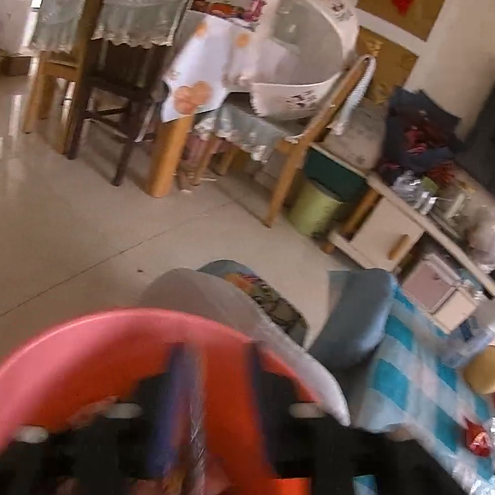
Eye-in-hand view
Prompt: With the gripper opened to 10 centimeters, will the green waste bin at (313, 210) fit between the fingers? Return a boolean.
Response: False

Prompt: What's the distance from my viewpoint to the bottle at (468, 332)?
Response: 33.8 centimeters.

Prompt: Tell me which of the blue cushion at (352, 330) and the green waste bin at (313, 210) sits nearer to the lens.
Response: I'd say the blue cushion.

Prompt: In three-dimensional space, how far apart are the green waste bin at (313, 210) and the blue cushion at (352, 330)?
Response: It comes to 118.8 centimeters.

